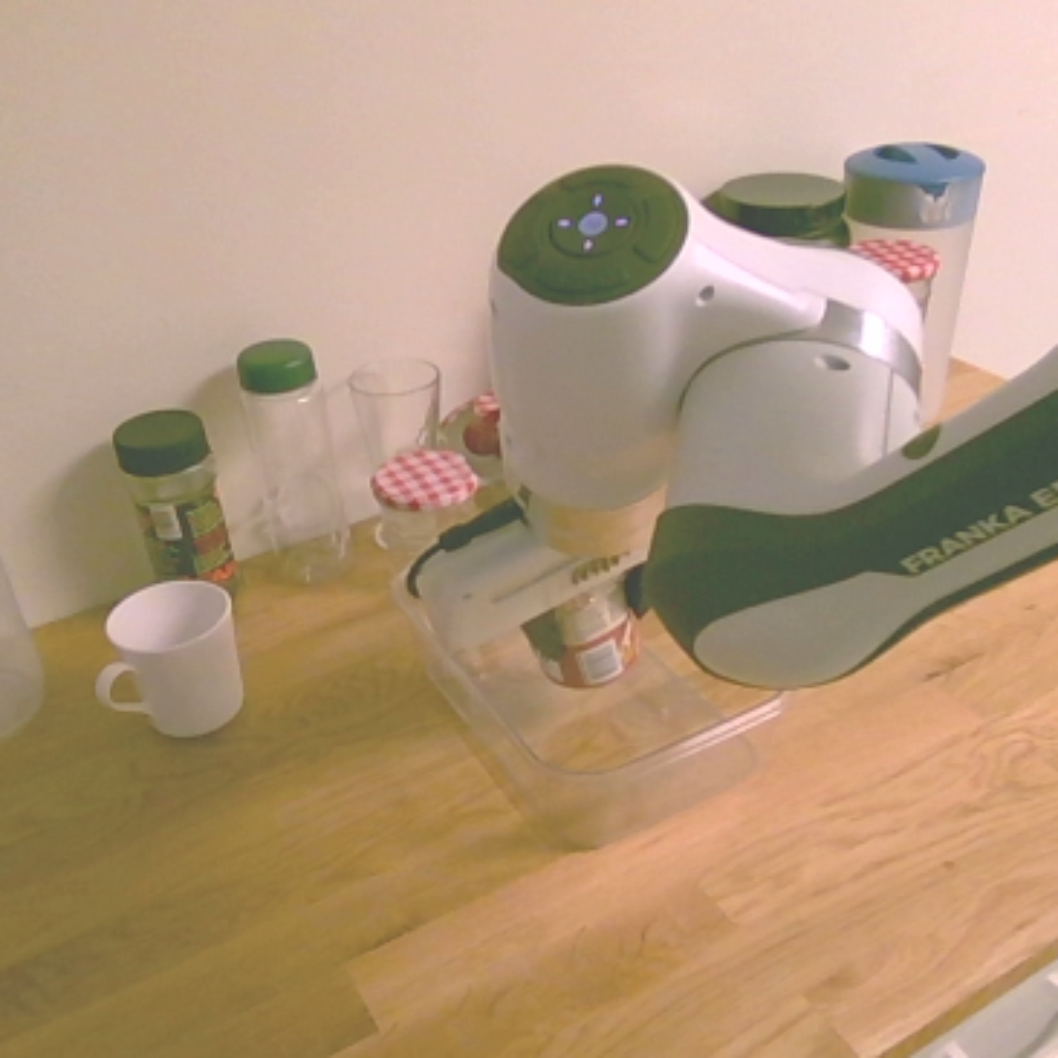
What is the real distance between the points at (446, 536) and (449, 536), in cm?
0.1
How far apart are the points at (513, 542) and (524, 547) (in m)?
0.007
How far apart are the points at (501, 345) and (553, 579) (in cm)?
17.5
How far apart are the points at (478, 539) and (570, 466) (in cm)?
8.3
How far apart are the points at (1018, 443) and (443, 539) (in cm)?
28.5
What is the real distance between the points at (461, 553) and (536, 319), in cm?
16.4
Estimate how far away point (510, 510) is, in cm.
55.4
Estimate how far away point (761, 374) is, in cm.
43.0
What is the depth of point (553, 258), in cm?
41.5
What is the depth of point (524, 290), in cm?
42.4
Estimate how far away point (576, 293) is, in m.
0.408
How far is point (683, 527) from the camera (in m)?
0.423
